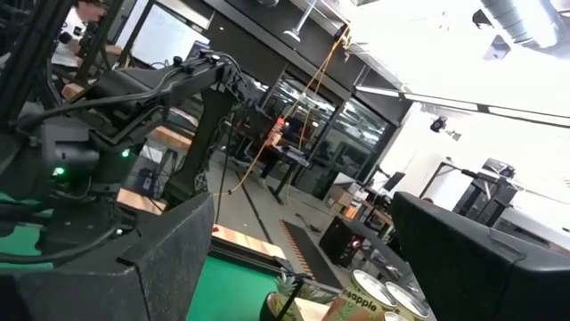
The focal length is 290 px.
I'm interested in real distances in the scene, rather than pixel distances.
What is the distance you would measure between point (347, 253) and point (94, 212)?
348.5 cm

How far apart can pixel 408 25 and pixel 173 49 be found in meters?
3.16

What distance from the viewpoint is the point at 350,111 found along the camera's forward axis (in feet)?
16.90

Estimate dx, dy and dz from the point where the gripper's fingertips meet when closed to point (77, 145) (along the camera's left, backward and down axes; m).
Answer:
(0.215, -0.175, -0.032)

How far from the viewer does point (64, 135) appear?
0.27m

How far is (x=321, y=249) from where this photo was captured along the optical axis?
368.9 cm

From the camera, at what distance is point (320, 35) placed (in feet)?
15.83

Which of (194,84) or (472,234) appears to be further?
(194,84)

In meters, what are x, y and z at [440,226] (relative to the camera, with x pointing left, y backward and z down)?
(-0.043, -0.080, 0.019)

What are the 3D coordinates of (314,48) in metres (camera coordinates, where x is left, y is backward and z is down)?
(-0.509, -4.849, -1.852)

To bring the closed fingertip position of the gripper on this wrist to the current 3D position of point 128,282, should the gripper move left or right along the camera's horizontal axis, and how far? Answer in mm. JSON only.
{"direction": "left", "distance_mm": 41}

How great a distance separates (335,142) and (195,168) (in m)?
4.74

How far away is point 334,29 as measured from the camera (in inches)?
190.58

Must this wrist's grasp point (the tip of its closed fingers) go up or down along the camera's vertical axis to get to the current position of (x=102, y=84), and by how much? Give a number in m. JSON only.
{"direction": "up", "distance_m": 0.103}

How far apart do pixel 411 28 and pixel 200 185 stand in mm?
3816

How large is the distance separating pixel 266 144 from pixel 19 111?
3.96 metres

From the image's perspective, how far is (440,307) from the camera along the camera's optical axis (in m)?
0.08

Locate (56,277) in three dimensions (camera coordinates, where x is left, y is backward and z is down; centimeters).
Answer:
(3.2, -4.0, 1.7)

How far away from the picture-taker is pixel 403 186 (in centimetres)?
477.6

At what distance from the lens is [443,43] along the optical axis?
337.3 cm

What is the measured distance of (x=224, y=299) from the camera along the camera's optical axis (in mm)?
605

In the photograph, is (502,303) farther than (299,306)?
No

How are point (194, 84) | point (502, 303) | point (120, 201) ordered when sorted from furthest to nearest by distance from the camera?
1. point (120, 201)
2. point (194, 84)
3. point (502, 303)

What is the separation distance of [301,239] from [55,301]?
3703 mm

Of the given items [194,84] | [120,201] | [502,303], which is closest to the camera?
[502,303]

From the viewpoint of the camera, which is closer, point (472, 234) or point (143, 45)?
point (472, 234)

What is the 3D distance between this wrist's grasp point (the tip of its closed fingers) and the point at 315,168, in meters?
5.15
